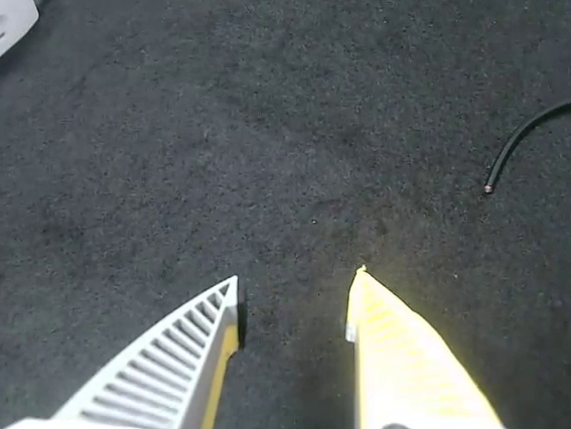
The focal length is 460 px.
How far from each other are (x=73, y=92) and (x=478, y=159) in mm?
187

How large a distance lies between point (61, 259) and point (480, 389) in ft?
0.528

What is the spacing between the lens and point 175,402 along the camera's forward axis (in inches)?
3.35

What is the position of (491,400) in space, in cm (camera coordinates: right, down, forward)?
(7.1, 6.4, 16.1)

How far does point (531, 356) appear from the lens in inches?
6.61

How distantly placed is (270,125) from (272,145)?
0.011 metres

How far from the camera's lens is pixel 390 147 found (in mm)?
206

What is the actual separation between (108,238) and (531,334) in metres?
0.164

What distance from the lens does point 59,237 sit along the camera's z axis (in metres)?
0.179

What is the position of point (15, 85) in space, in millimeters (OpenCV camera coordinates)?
(-127, -61, 212)

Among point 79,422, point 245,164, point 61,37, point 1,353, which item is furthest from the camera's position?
point 61,37

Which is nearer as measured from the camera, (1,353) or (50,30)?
(1,353)

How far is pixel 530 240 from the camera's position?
0.188 m

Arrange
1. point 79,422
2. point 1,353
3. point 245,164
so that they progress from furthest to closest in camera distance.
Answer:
point 245,164, point 1,353, point 79,422

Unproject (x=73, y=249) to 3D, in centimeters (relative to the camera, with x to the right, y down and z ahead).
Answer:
(-8.3, 1.4, 17.7)

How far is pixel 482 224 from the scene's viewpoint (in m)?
0.191

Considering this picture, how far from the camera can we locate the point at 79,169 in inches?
7.61

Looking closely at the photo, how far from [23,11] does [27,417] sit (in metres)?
0.182

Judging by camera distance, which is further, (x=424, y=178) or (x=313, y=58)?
(x=313, y=58)

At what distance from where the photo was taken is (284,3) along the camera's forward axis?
0.246 metres

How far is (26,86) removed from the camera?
21.2 centimetres

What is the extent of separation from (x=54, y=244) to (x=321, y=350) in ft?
0.365

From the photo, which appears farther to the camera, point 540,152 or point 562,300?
point 540,152
